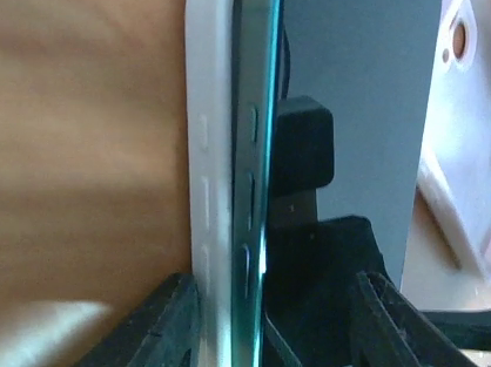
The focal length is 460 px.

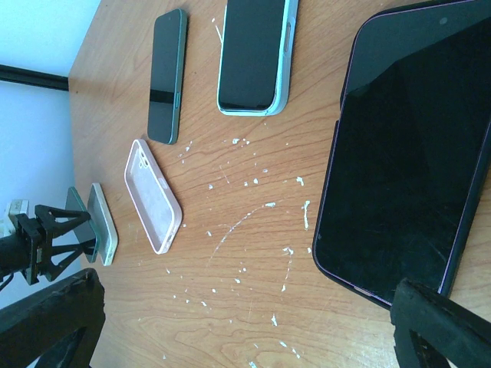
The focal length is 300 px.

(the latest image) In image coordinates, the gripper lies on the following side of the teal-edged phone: right.
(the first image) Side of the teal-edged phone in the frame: right.
